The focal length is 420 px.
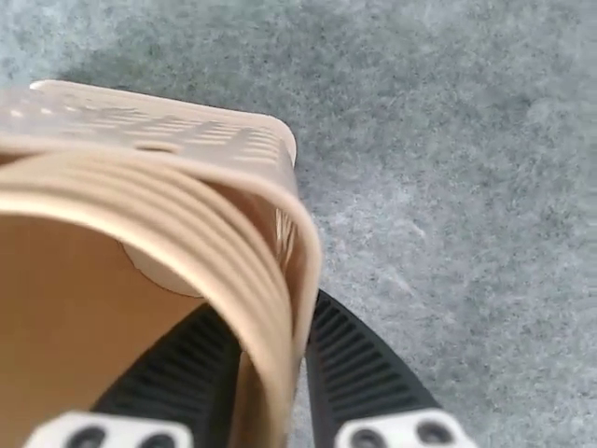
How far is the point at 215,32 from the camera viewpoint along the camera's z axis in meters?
0.23

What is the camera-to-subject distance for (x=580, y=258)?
23.8 centimetres

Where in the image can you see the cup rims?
[113, 299]

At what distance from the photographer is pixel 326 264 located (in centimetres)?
25.1

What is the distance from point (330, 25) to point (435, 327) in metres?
0.18

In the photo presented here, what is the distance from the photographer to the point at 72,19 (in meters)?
0.23

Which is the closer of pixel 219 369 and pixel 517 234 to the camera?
pixel 219 369

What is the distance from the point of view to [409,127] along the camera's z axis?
0.779 ft

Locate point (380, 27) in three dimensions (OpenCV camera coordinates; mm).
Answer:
(46, -103, 226)

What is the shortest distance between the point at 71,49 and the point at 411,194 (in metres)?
0.20

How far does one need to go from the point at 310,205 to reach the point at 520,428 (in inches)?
7.41

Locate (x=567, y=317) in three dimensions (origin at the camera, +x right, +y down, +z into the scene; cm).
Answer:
(15.7, 5.6, 24.5)

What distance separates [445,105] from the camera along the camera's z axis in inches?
9.21

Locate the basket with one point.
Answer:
(186, 132)

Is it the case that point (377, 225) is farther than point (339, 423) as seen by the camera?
Yes

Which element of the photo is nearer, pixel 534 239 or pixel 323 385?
pixel 323 385

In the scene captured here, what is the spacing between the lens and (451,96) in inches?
9.17

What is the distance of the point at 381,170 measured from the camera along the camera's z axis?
0.795 ft

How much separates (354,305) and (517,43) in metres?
0.17
